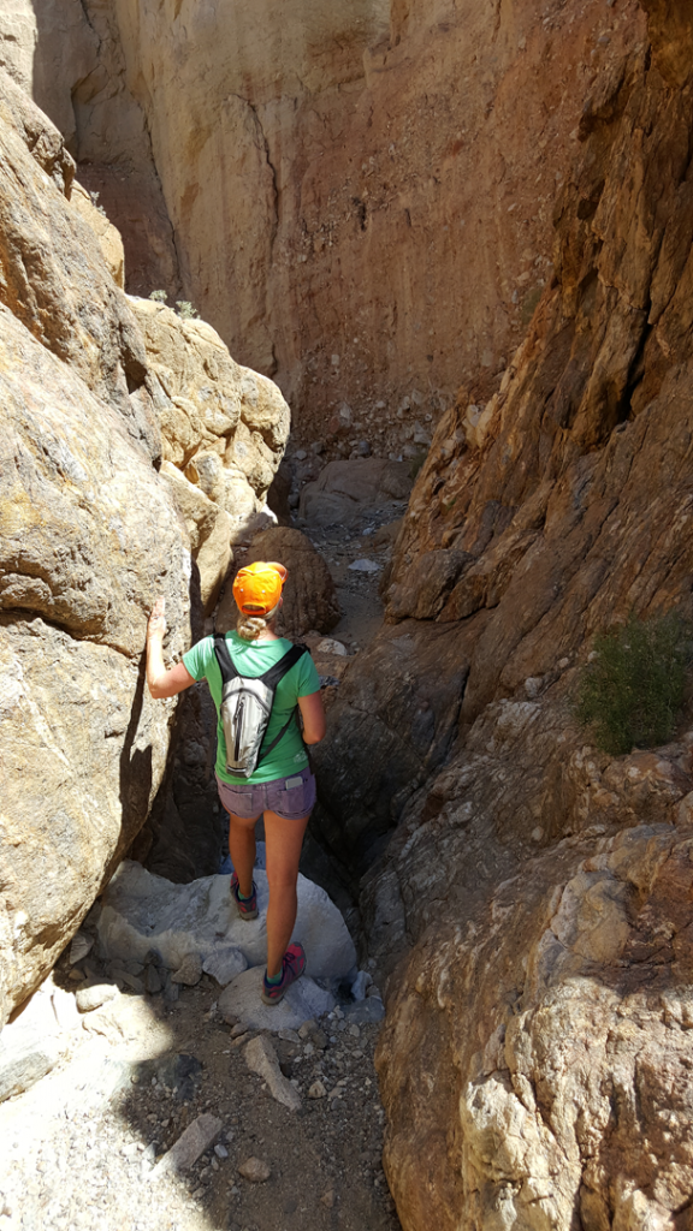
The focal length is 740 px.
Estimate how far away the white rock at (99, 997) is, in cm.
276.8
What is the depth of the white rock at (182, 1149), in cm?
232.0
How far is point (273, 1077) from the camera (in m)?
2.572
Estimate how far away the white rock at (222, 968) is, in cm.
301.6
